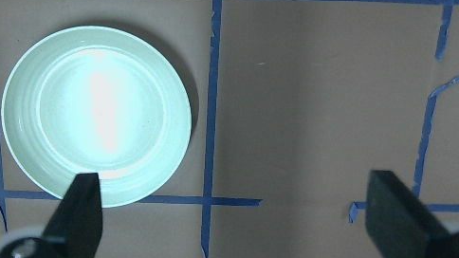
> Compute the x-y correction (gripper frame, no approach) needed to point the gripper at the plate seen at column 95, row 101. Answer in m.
left: 0.132, down: 0.055
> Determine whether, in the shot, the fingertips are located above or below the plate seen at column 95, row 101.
below
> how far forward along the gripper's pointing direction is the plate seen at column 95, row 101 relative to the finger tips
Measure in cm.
31.0
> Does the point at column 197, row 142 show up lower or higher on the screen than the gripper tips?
higher
